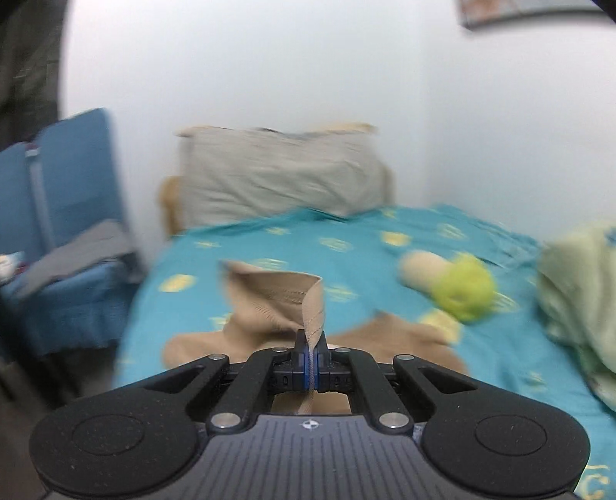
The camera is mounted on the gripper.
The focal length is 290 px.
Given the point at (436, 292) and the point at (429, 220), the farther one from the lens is the point at (429, 220).
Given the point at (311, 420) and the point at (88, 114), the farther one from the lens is the point at (88, 114).
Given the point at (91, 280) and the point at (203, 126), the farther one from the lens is the point at (203, 126).
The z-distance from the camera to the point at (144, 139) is 845 millimeters.
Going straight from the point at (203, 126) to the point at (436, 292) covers 880 millimeters.
